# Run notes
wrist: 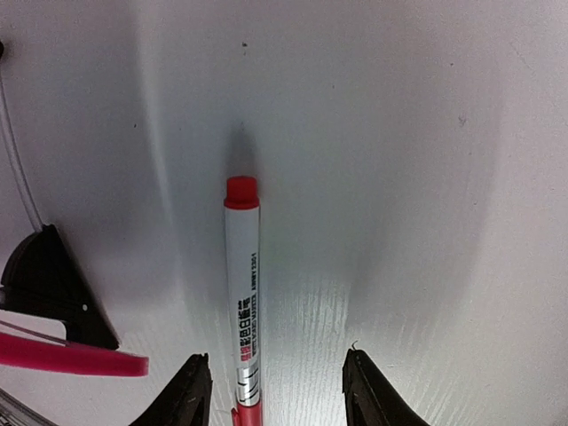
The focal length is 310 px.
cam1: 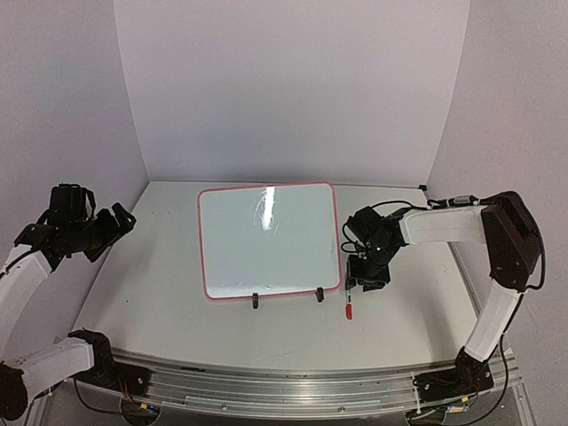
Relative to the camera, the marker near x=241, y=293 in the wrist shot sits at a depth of 10 centimeters.
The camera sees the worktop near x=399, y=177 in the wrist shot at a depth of 9 centimeters.
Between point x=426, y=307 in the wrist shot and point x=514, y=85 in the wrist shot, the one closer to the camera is point x=514, y=85 in the wrist shot.
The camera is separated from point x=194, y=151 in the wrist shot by 9 centimeters.
